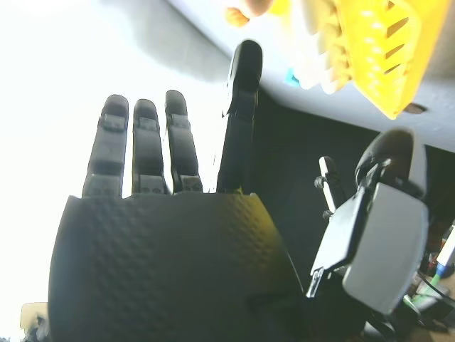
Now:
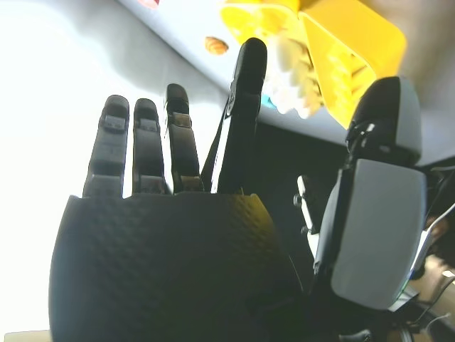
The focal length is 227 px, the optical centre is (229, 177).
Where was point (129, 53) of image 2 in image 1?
[149, 29]
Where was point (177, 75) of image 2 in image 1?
[197, 54]
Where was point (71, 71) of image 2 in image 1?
[94, 48]
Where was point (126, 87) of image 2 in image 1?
[147, 63]
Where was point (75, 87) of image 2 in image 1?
[97, 65]
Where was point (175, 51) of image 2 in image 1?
[195, 28]
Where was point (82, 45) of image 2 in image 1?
[103, 21]
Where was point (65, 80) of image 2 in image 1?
[89, 57]
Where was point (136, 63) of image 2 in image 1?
[156, 40]
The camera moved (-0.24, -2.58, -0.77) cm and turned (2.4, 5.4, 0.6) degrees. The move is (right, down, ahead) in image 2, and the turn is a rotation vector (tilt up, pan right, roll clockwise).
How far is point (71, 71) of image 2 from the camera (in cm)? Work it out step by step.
Match in image 1: (94, 48)
Lens distortion: too large to triangulate
Estimated depth ≈ 39.3 cm
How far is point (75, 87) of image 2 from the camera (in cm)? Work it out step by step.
Match in image 1: (97, 65)
Lens distortion: too large to triangulate
Estimated depth ≈ 40.5 cm
